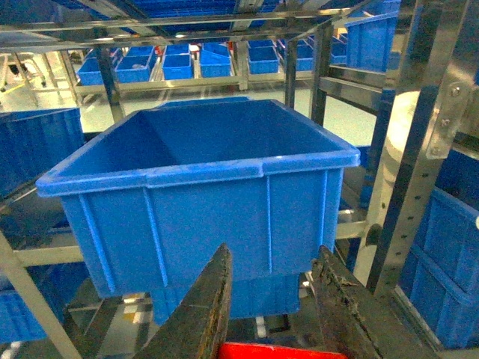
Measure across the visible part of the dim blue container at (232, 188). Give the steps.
Actual size ≈ 31.4 cm
Edge pixels: (64, 208), (341, 176)
Size in pixels = √((341 - 64)² + (208 - 176)²) = 279 px
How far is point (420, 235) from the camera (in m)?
0.724
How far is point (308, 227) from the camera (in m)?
0.375
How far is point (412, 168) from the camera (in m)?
0.549
